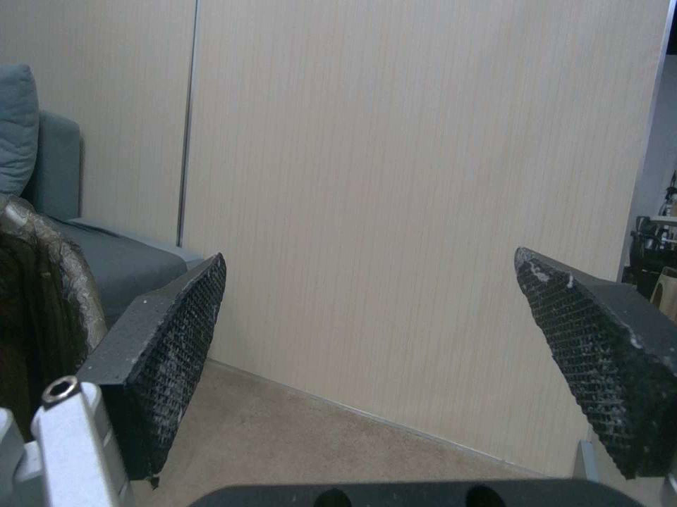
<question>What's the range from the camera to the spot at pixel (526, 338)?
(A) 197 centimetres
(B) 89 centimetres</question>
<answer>(B)</answer>
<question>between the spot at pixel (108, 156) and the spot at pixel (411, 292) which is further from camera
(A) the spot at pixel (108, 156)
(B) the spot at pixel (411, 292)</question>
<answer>(A)</answer>
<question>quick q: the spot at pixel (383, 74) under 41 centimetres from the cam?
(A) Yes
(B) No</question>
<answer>(B)</answer>
